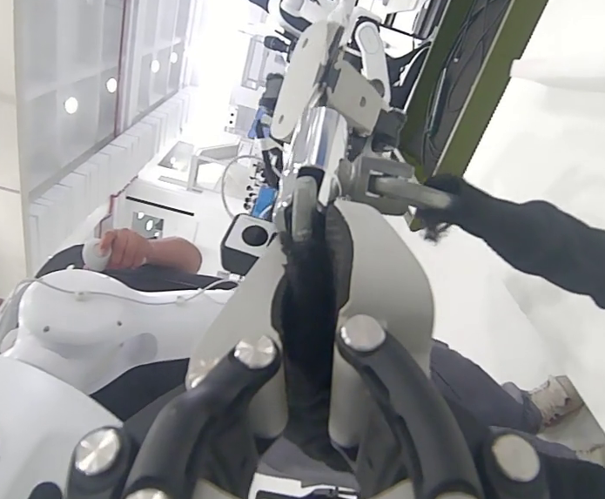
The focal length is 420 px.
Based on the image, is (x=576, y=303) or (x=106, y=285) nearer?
(x=576, y=303)

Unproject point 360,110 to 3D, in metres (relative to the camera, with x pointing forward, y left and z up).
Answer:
(0.212, -0.030, 0.071)

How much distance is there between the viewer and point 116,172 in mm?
6482

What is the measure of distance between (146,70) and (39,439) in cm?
750.2

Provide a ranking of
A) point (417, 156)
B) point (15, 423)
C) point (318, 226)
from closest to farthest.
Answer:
point (318, 226) < point (15, 423) < point (417, 156)

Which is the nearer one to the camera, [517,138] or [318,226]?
[318,226]

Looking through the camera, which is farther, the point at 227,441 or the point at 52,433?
the point at 52,433

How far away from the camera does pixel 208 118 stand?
6.96m

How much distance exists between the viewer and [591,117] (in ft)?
1.33

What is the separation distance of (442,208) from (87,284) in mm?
460

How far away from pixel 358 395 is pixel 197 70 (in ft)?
24.70

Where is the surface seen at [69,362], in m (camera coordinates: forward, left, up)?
(0.431, 0.242, -0.118)

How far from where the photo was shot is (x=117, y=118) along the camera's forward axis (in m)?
6.66

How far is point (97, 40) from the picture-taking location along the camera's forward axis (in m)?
5.81

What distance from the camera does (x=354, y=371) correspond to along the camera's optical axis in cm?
8.1

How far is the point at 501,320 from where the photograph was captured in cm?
166.5

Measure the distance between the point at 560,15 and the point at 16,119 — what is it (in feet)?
17.74

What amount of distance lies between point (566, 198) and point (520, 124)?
0.487 ft

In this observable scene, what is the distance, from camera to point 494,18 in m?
0.78

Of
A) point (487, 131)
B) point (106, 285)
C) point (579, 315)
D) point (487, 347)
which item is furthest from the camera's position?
point (487, 347)

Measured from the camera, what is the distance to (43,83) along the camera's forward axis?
5059 millimetres

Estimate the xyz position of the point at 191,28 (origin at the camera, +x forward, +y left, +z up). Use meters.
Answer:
(6.512, 1.748, 3.500)

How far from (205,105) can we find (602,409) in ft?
23.92
